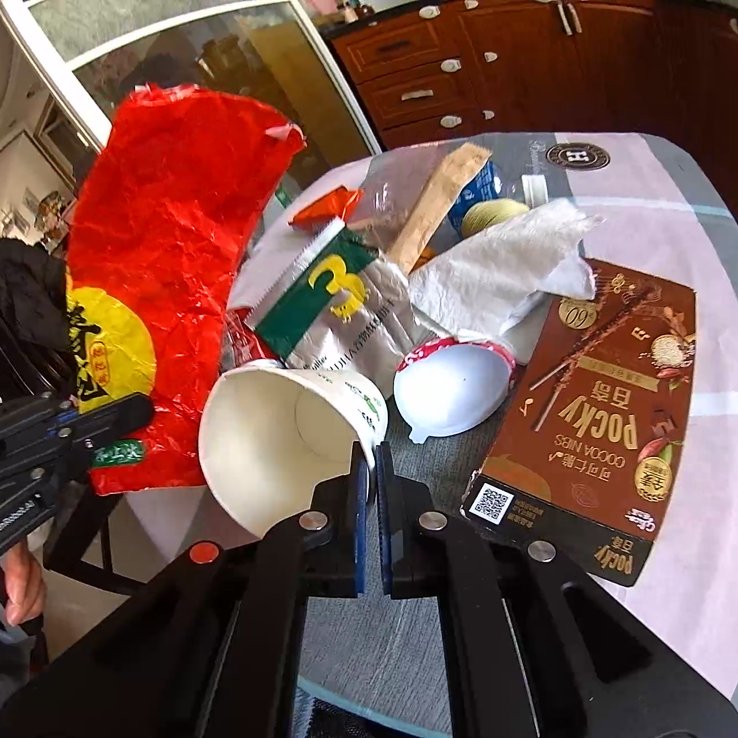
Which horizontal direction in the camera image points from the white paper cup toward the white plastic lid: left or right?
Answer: Right.
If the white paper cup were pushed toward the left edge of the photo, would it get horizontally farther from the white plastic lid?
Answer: Yes.
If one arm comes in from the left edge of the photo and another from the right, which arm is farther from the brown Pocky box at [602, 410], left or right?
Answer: Left.
